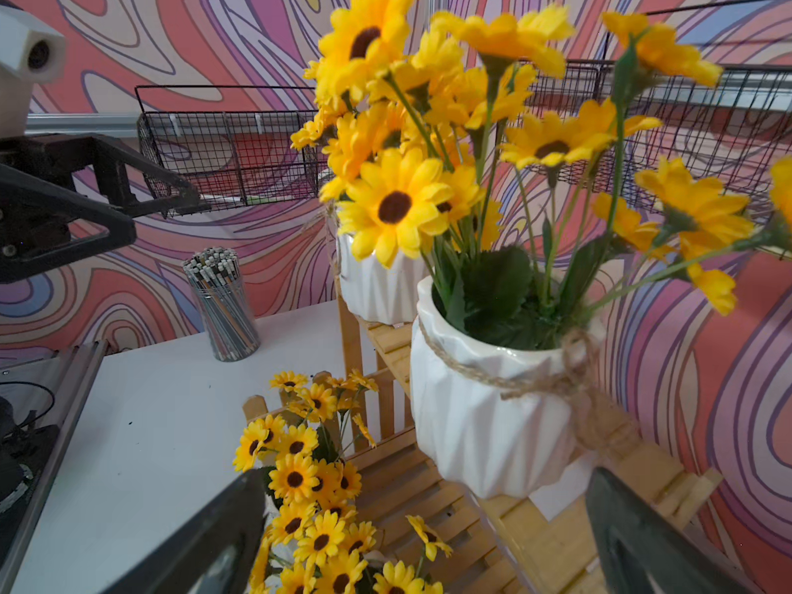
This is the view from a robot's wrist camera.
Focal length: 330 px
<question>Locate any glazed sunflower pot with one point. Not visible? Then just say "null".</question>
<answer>(x=484, y=421)</answer>
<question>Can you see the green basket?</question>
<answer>no</answer>
